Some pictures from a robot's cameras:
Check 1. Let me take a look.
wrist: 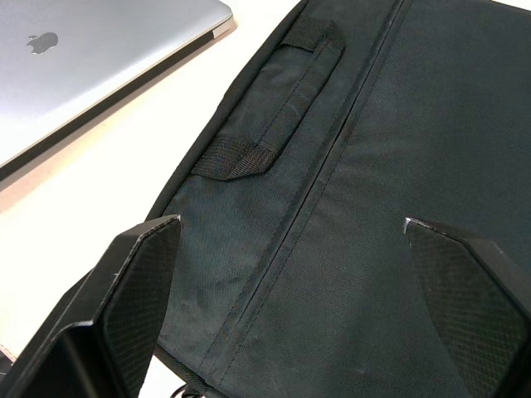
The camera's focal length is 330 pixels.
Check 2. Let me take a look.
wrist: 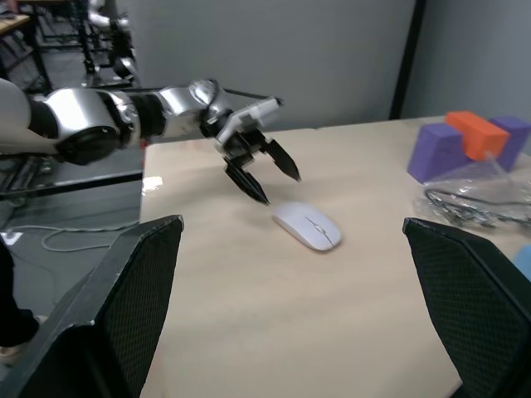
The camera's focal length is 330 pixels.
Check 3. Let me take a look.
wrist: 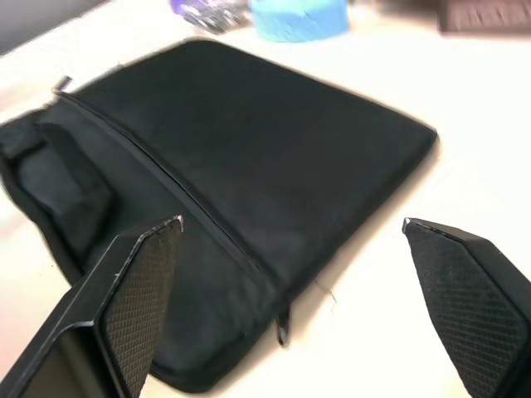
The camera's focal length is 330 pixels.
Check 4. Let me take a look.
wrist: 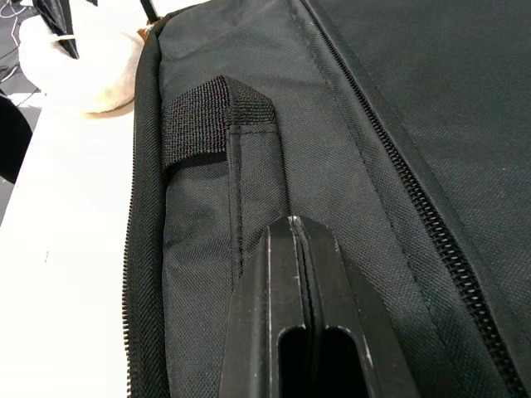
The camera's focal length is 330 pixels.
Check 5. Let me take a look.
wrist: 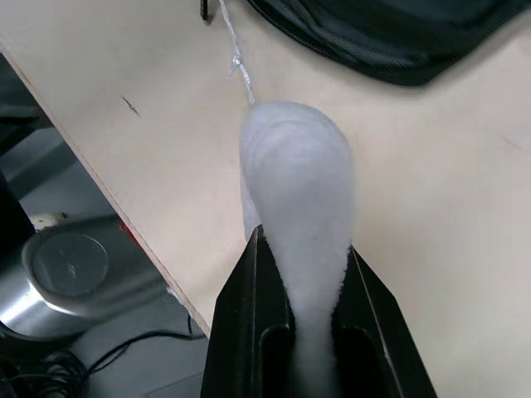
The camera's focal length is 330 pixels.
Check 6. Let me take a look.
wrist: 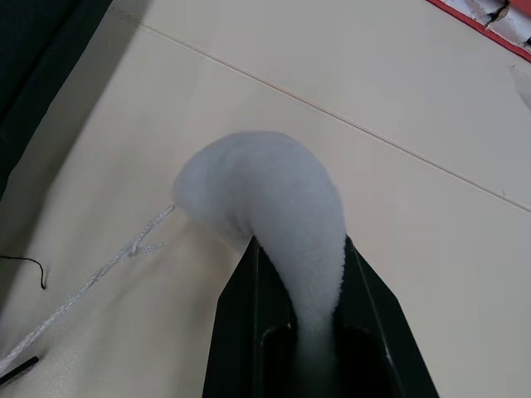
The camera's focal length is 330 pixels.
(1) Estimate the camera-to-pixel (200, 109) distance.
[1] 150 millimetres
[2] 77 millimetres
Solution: [1]
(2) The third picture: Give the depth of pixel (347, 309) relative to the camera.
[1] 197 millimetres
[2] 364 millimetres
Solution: [1]
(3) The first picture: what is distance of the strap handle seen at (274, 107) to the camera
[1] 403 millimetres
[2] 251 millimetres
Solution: [2]
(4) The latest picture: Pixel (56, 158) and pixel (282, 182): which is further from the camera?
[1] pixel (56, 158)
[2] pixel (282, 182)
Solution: [1]
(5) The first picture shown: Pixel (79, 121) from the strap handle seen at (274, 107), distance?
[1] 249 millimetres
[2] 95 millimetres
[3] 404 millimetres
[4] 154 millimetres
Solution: [4]
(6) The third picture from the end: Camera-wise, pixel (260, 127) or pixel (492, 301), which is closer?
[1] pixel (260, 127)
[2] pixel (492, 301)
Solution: [2]
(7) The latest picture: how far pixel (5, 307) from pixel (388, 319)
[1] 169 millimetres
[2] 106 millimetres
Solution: [2]
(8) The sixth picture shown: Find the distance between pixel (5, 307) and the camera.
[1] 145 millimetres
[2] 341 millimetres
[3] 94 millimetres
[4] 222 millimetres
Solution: [3]
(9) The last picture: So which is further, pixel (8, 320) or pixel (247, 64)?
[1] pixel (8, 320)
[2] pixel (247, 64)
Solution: [2]
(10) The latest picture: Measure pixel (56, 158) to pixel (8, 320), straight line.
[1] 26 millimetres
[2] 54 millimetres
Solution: [2]
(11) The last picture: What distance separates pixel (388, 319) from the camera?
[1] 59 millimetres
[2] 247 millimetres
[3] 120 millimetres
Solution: [1]
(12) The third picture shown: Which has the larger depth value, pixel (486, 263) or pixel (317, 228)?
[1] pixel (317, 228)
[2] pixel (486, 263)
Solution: [1]
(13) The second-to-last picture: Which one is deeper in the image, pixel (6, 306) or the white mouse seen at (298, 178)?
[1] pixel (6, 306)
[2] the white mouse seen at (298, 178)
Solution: [1]
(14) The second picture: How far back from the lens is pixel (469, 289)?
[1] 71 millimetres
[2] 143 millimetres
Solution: [1]
